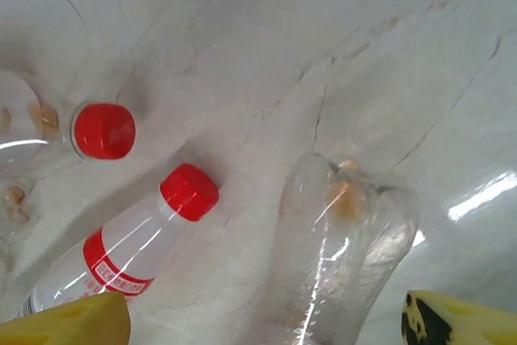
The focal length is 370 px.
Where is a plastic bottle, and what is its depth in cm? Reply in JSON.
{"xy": [121, 258], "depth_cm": 20.0}
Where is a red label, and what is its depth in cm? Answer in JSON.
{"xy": [108, 275], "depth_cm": 20.0}
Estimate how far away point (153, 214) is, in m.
0.200
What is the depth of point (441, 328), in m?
0.074
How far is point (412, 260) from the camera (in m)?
0.198
